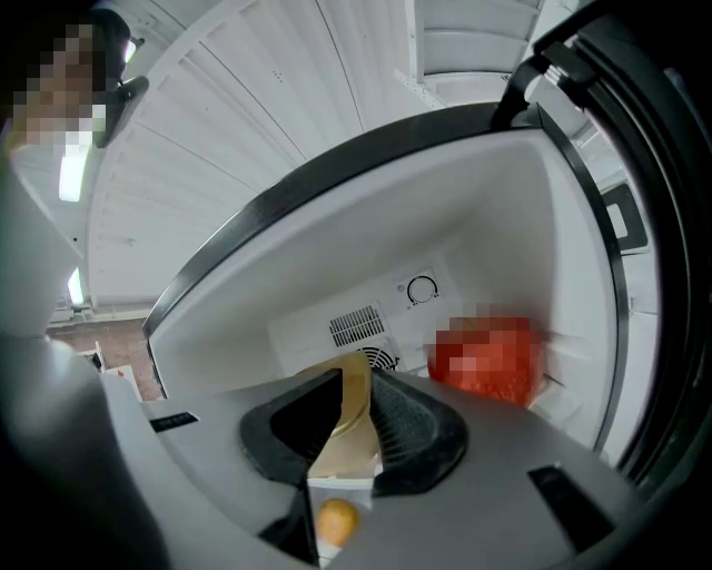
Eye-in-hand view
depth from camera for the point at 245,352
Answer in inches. 9.4 inches
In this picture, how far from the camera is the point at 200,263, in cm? 7.7 centimetres
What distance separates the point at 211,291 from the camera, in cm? 7.9 centimetres
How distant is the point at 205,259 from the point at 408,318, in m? 0.247 metres
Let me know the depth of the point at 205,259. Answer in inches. 3.0 inches
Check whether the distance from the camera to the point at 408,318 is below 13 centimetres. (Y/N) N
